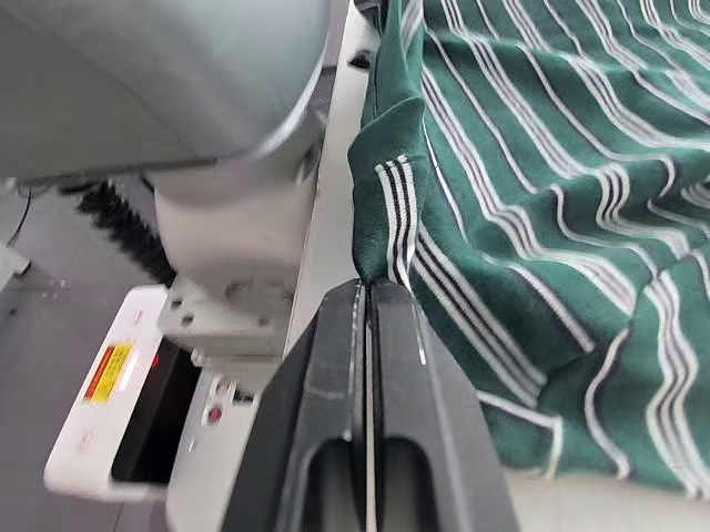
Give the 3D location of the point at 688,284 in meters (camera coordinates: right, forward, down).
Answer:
(0.120, 0.122, 0.002)

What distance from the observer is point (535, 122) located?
161mm

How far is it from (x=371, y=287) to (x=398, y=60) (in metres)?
0.13

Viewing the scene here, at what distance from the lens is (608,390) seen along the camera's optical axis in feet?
0.36

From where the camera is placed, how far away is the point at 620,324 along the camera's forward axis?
4.37 inches

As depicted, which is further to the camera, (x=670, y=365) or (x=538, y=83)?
(x=538, y=83)

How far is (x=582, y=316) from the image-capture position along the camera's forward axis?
11.0cm

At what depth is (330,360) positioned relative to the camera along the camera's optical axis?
0.06 metres

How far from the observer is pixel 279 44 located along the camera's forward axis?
111 millimetres

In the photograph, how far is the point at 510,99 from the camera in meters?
0.17

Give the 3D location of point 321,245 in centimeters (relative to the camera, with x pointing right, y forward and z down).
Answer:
(-1.8, 16.4, -1.7)

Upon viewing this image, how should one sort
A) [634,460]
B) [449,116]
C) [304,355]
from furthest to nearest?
[449,116] → [634,460] → [304,355]

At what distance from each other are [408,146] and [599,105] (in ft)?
0.36

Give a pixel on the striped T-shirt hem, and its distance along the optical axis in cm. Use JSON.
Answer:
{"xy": [531, 198], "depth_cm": 14.0}

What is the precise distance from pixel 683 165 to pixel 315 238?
0.516 ft

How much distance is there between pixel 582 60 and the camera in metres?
0.18

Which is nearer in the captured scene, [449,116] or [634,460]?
[634,460]

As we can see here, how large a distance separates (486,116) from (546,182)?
1.82 inches
